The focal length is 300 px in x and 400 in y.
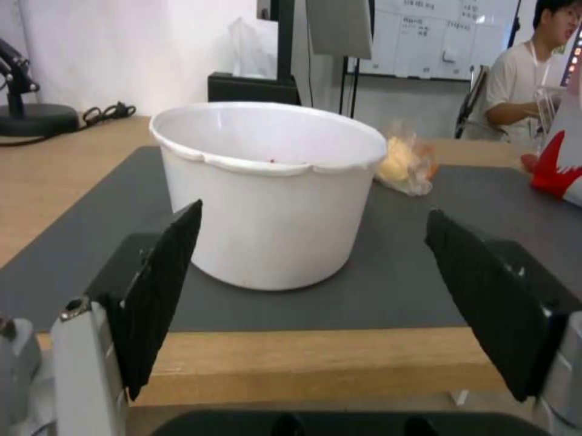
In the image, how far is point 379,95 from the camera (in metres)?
2.977

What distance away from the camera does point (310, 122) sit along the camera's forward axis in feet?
1.268

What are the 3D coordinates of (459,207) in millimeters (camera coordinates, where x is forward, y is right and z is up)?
(447, 257, 14)

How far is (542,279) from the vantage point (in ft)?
0.262

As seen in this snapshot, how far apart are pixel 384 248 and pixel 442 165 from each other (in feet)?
1.220

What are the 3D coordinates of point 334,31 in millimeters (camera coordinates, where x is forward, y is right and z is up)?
(1827, 274, 877)

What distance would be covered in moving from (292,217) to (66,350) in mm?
176

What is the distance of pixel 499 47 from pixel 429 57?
74.7cm

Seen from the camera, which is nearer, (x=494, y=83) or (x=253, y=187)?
(x=253, y=187)

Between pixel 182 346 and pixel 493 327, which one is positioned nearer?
pixel 493 327

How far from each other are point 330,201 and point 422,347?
0.371 ft

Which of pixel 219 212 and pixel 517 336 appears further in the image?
pixel 219 212

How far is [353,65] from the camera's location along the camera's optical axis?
2.638m

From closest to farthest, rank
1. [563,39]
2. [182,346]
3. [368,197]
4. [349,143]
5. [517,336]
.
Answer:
[517,336]
[182,346]
[349,143]
[368,197]
[563,39]

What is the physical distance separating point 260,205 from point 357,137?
16.4 centimetres

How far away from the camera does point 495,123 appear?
1.807m

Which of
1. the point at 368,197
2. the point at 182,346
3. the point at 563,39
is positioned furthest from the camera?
the point at 563,39

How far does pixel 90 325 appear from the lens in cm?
7.1

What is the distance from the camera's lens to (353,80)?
2.789m

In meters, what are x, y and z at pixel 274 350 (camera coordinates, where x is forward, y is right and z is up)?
(0.218, -0.012, -0.073)

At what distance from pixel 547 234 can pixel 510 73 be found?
1896mm

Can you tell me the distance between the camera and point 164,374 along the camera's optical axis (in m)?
0.198

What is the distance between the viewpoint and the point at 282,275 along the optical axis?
260 millimetres
